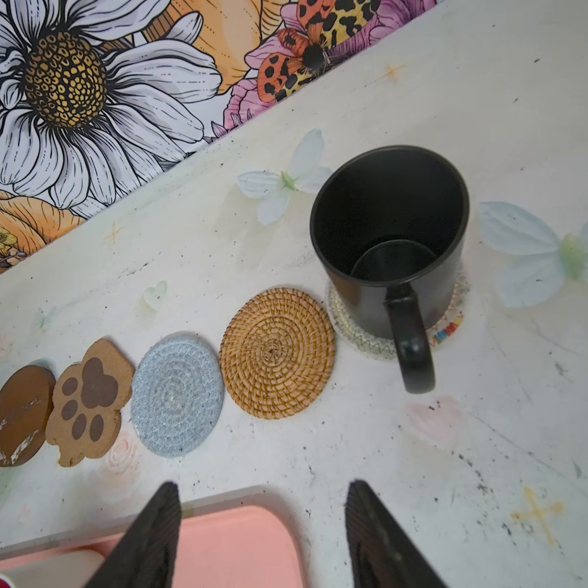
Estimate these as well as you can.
(1) how far is the hand from the black cup at the finger tips
[millimetres] Tell me briefly.
Solution: 212 mm away.
(2) side-to-side offset of the pale woven coaster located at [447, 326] from fingertips
[millimetres] Tell me briefly.
Solution: 135 mm right, approximately.
(3) How much reach is still needed along the approach axis to get level with the pale woven coaster? [millimetres] Tell me briefly.
Solution: 143 mm ahead.
